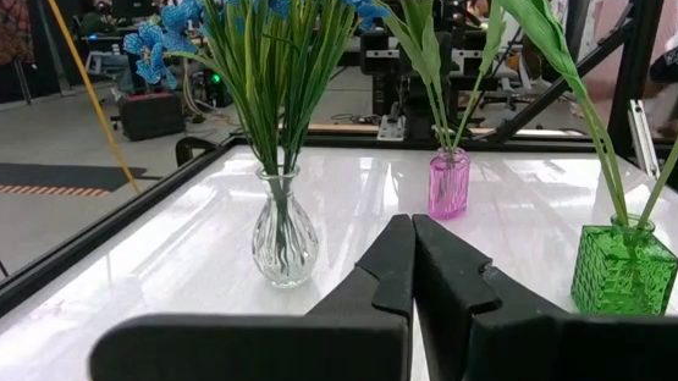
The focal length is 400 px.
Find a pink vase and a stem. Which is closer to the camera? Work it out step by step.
Pink vase: pixel (448, 180), depth ≈ 48.8 cm
Stem: pixel (655, 193), depth ≈ 27.9 cm
Compare the depths: 27.9 < 48.8
Answer: stem
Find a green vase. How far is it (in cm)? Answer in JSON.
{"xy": [628, 265], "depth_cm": 29.4}
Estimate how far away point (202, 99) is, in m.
4.330
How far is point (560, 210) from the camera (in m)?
0.527
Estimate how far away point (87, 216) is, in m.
2.227
